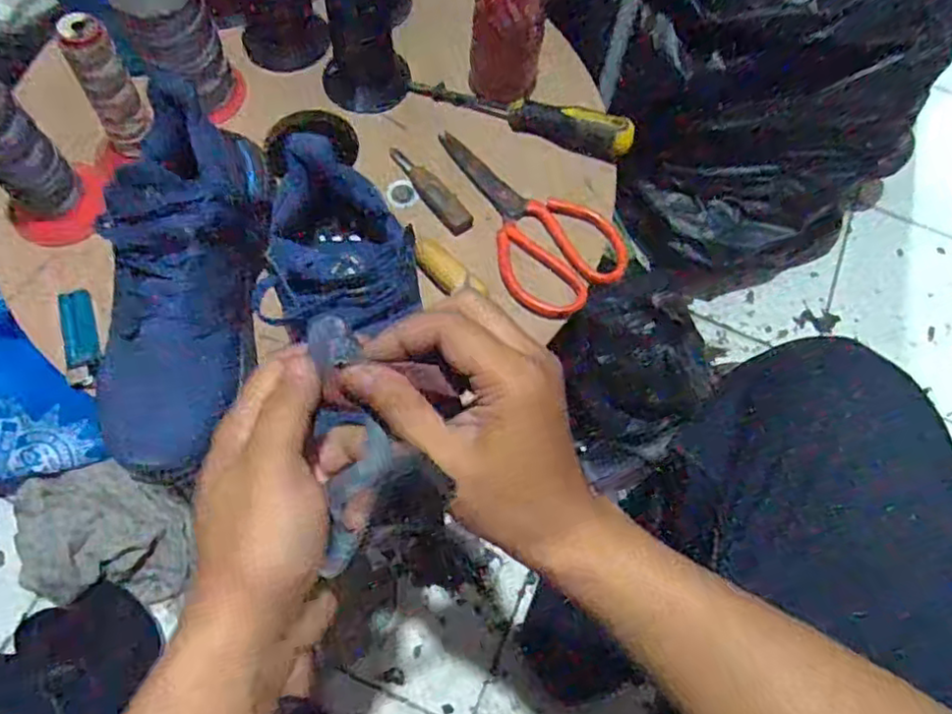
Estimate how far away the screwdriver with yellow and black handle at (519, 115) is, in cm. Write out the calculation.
Endpoints: (407, 87), (632, 144)
Actual size: about 21.0 cm
Apparent size = sqrt((632 - 407)^2 + (144 - 87)^2) = 232 px
Focal length: about 670 px
Distance = focal length * actual size / apparent size = 670 * 21.0 / 232 = 60.6 cm
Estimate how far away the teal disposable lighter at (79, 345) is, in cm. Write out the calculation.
Endpoints: (74, 290), (87, 390)
Actual size: about 7.9 cm
Apparent size = sqrt((87 - 74)^2 + (390 - 290)^2) = 101 px
Distance = focal length * actual size / apparent size = 670 * 7.9 / 101 = 52.4 cm
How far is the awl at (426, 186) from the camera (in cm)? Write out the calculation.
Endpoints: (392, 147), (468, 230)
Actual size: about 9.8 cm
Apparent size = sqrt((468 - 392)^2 + (230 - 147)^2) = 113 px
Distance = focal length * actual size / apparent size = 670 * 9.8 / 113 = 58.1 cm
